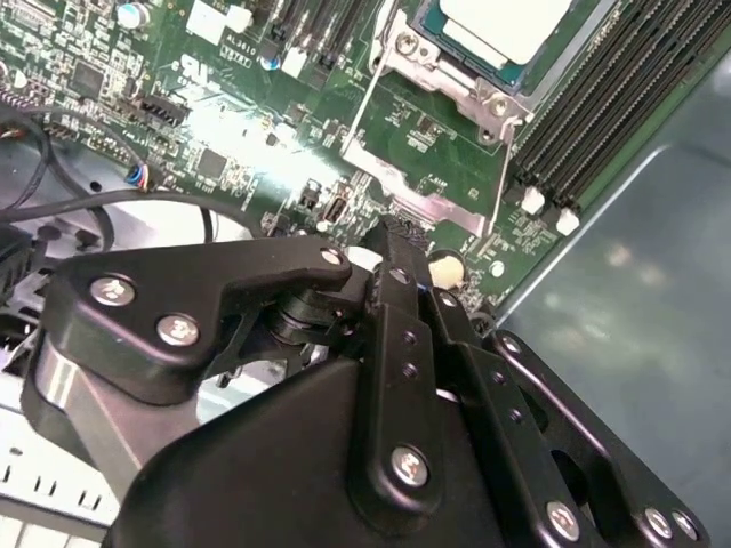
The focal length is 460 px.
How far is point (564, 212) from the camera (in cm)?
20.1
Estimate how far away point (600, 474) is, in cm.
9.1
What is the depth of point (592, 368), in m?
0.195
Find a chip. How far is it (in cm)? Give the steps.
Pixel: (87, 80)
Edges: (72, 75), (102, 86)
Size in the image = √((102 − 72)² + (86 − 75)²) = 32 px
Physical size ≈ 1.3 cm
Distance from the camera = focal length × physical size / size in the image = 460 × 1.3 / 32 = 18.7 cm
